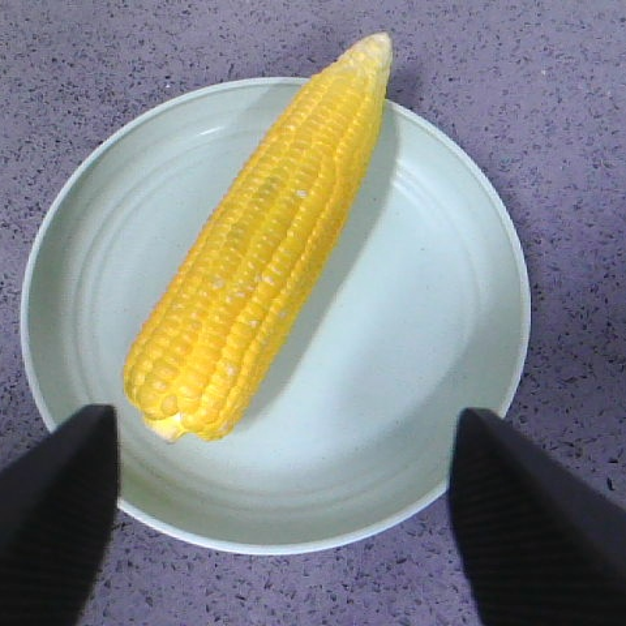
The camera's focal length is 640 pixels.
If this photo were printed on thin paper and viewed from the printed side, on which side would the cob be: left or right? Answer: left
To centre the cob in view, should the wrist camera pan right or left? Answer: left
